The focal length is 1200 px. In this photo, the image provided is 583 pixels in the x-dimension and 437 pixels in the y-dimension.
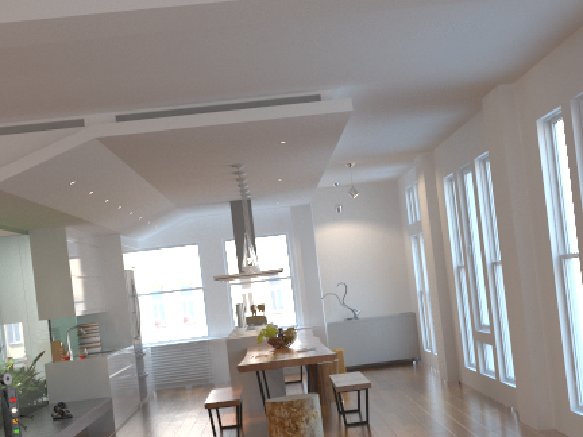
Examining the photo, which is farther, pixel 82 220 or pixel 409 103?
pixel 82 220

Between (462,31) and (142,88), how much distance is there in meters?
2.10

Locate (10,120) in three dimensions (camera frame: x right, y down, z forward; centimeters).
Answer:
(-193, -67, 846)

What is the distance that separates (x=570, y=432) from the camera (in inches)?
339

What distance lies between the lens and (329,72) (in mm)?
7876

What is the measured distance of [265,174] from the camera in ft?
41.3

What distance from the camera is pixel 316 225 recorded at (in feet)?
58.5

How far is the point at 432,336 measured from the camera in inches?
626

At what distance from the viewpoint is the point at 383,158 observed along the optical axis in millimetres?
14174

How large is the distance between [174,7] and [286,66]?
2222mm

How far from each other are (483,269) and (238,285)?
24.6 feet

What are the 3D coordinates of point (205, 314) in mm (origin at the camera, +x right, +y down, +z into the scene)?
(-1299, 1476, 18348)

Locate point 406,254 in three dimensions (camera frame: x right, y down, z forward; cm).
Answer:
(171, 53, 1764)

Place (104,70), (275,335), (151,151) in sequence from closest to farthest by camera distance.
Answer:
(104,70), (151,151), (275,335)

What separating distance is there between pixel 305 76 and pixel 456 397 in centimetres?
530

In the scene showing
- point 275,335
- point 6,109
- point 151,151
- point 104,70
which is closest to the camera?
point 104,70

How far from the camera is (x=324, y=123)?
901cm

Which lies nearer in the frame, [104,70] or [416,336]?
[104,70]

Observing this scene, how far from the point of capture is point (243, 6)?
17.9 ft

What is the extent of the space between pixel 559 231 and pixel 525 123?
92 centimetres

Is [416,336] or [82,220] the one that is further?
[416,336]

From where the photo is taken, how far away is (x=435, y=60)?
309 inches

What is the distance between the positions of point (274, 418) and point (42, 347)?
4163 mm
